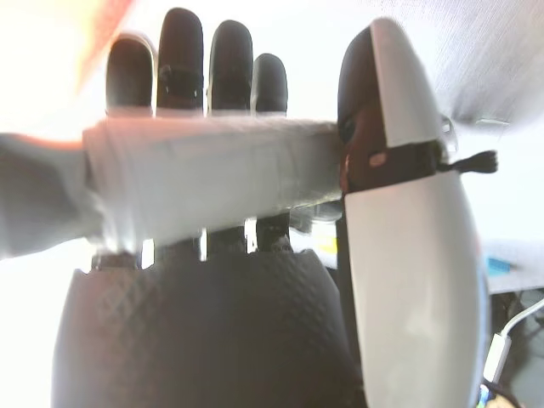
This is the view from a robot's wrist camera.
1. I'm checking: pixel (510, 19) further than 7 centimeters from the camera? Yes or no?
yes
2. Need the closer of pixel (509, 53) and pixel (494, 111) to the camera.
pixel (509, 53)
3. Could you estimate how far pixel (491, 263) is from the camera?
34.2 centimeters
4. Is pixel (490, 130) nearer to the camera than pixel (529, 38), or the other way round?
pixel (529, 38)
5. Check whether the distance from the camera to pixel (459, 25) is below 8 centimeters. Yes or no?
no
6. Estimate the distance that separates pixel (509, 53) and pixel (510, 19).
1.8 centimeters
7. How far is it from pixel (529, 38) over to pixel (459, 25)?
3.2 centimeters
